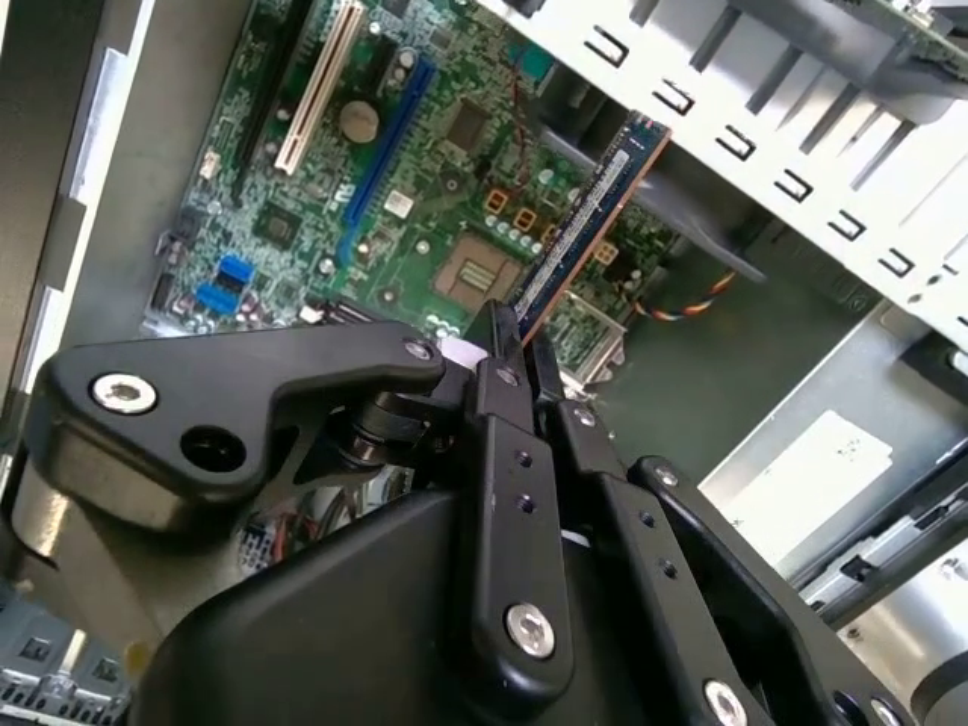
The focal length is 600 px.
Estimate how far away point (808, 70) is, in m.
0.30
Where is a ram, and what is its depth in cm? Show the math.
Pixel: (586, 221)
Edges: (518, 322), (652, 121)
Size in the image = √((652 − 518)² + (322 − 121)²) = 242 px
Real size ≈ 5.4 cm
Depth = focal length × real size ÷ size in the image = 600 × 5.4 ÷ 242 = 13.4 cm
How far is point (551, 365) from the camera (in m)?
0.14
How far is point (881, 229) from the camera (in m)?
0.17
